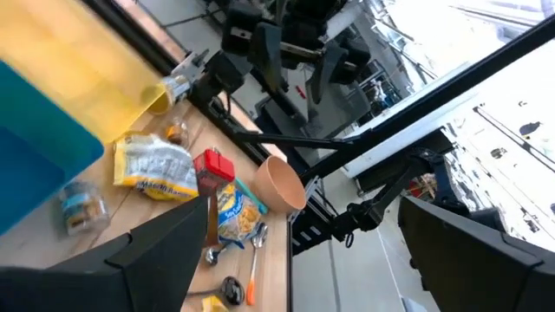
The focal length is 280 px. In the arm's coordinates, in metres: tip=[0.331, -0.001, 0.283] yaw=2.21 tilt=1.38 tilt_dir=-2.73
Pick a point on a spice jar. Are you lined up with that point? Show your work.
Spice jar: pixel (83, 206)
Where the gripper would land if lowered straight down: below the image
Error right in the image ≈ -0.036 m
Error up in the image ≈ 0.138 m
Image right, in the arm's axes = (cos(yaw), sin(yaw)) = (cos(2.21), sin(2.21)) = (-0.597, 0.803)
Image up, in the arm's axes = (-sin(yaw), cos(yaw)) = (-0.803, -0.597)
Move = error right · image right + error up · image up = -0.036 · (-0.597, 0.803) + 0.138 · (-0.803, -0.597) = (-0.089, -0.111) m
Goal = tip + move = (0.331, -0.001) + (-0.089, -0.111) = (0.242, -0.112) m
Length of the move = √((-0.089)² + (-0.111)²) = 0.142 m
Lined up (within 0.02 m)? 0.142 ≥ 0.02, so no
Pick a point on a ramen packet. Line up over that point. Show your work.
Ramen packet: pixel (239, 215)
Where the gripper would land if lowered straight down: below the image
Error right in the image ≈ 0.181 m
Error up in the image ≈ 0.274 m
Image right, in the arm's axes = (cos(yaw), sin(yaw)) = (cos(2.21), sin(2.21)) = (-0.597, 0.803)
Image up, in the arm's axes = (-sin(yaw), cos(yaw)) = (-0.803, -0.597)
Move = error right · image right + error up · image up = 0.181 · (-0.597, 0.803) + 0.274 · (-0.803, -0.597) = (-0.328, -0.018) m
Goal = tip + move = (0.331, -0.001) + (-0.328, -0.018) = (0.003, -0.019) m
Length of the move = √((-0.328)² + (-0.018)²) = 0.328 m
Lined up already (within 0.02 m)? 0.328 ≥ 0.02, so no
